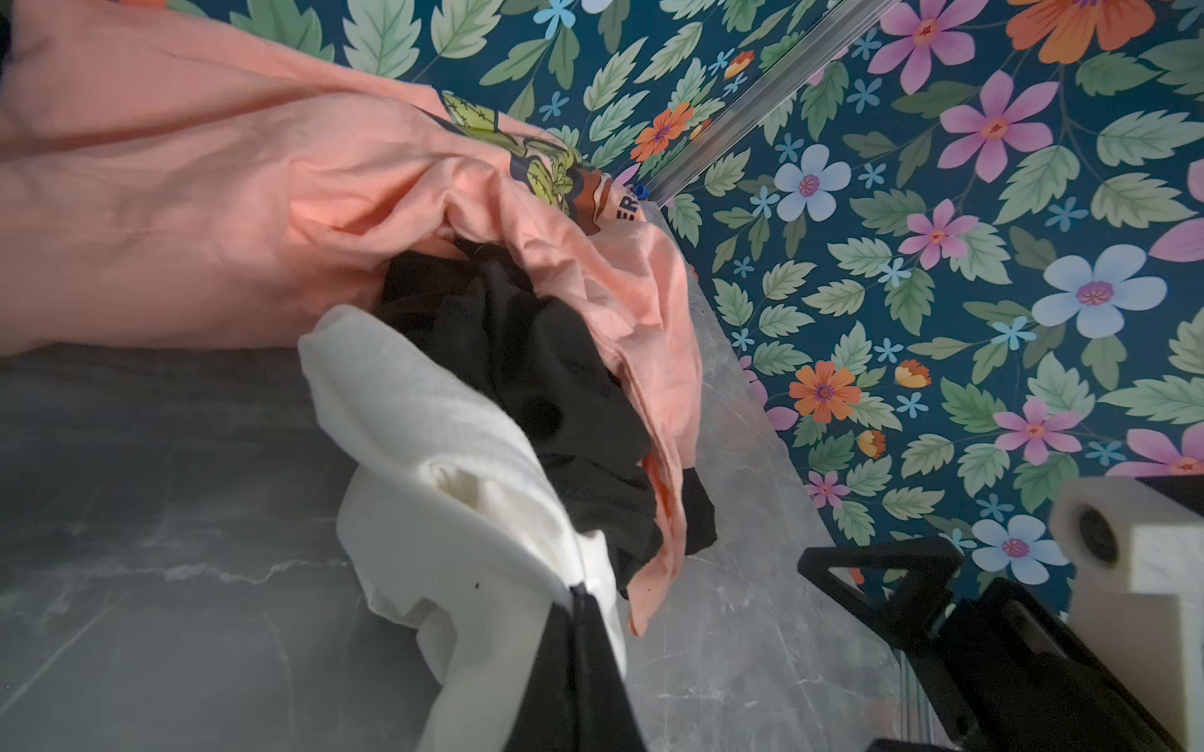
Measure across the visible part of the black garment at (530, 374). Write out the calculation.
Physical size ~ 17.3 cm
Opposite edges: (427, 257), (656, 517)
Apparent size = sqrt((656 - 427)**2 + (517 - 257)**2) = 346 px
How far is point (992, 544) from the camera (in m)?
0.541
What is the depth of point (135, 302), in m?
0.148
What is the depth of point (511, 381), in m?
0.180
